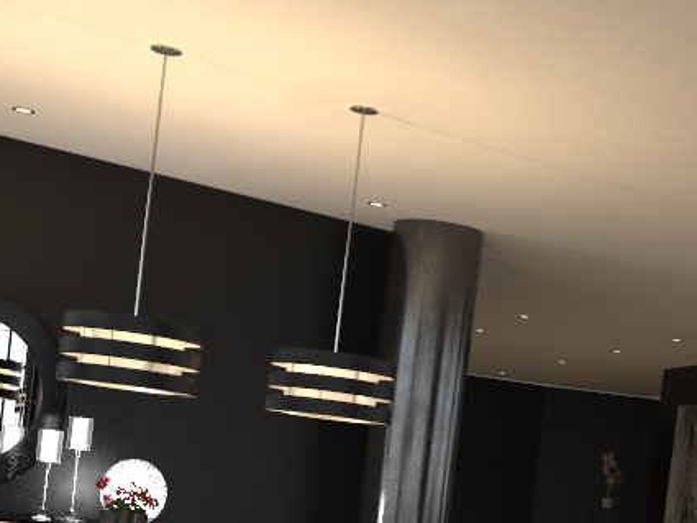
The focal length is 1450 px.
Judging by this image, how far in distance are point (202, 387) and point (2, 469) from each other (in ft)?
4.11

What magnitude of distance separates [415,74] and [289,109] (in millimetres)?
986

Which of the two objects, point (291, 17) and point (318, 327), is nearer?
point (291, 17)

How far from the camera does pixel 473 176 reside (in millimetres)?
7392

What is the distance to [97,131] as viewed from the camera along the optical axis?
7.68m

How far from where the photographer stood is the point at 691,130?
5.93 metres

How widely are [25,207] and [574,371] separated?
10198 mm

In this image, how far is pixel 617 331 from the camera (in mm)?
12837

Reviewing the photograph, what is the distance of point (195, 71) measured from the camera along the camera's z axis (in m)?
6.22

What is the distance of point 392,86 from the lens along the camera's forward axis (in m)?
5.98

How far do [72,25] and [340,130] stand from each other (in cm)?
144

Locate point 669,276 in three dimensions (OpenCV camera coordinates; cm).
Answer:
(210, 8, 950)

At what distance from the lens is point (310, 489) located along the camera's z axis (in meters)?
8.90

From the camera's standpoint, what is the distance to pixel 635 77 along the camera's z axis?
536 cm

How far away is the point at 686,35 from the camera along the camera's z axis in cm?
482

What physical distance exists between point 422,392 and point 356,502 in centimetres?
96

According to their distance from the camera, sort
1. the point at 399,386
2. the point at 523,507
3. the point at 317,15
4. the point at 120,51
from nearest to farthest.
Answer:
the point at 317,15
the point at 120,51
the point at 399,386
the point at 523,507

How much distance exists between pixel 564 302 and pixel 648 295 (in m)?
1.06

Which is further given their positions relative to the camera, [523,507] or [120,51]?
[523,507]

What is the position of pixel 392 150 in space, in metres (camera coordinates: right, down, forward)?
(0.22, -0.52, 7.09)

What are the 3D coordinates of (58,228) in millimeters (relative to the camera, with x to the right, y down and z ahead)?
(-1554, -154, 8220)

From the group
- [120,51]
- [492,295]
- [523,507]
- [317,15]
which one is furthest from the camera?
[523,507]

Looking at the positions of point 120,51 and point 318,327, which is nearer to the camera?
point 120,51
